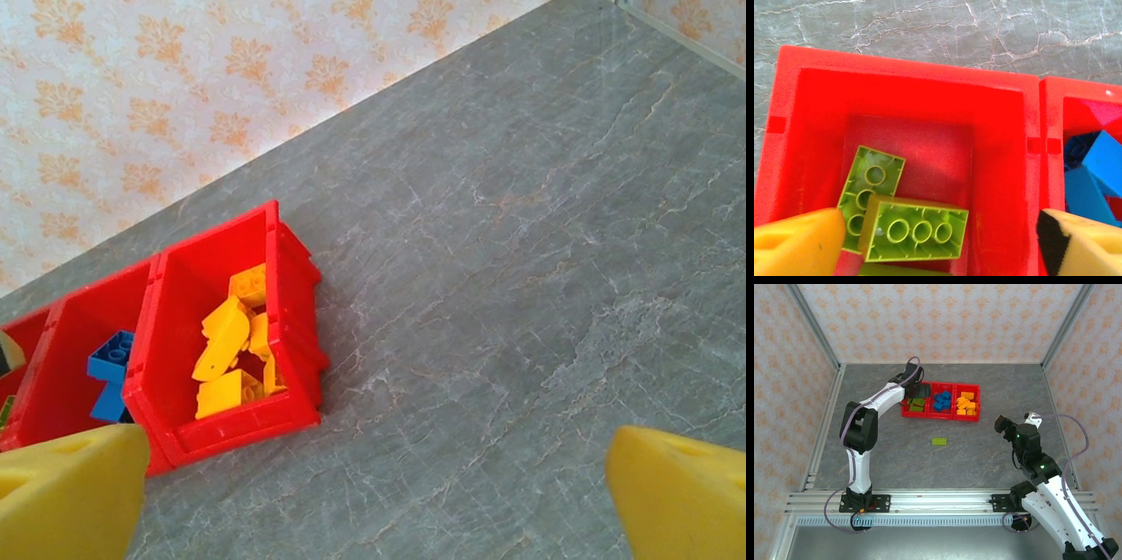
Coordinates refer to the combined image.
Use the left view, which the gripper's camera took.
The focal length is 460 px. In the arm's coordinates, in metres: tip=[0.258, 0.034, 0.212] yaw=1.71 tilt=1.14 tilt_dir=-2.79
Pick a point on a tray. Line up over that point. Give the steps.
Tray: at (216, 435)
Where the gripper would land: (536, 550)
Gap right in the picture ~ -0.197 m
Gap up in the picture ~ 0.074 m
Picture right, in the arm's axes = (cos(yaw), sin(yaw)) = (cos(1.71), sin(1.71)) = (-0.139, 0.990)
Picture up, in the arm's axes = (-sin(yaw), cos(yaw)) = (-0.990, -0.139)
Move = gap right * picture right + gap up * picture up = -0.197 * (-0.139, 0.990) + 0.074 * (-0.990, -0.139) = (-0.046, -0.205) m
New position = tip + move = (0.258, 0.034) + (-0.046, -0.205) = (0.212, -0.171) m
Length of the move = sqrt((-0.046)**2 + (-0.205)**2) = 0.210 m
Lined up to begin with (within 0.02 m)? 0.210 >= 0.02, so no
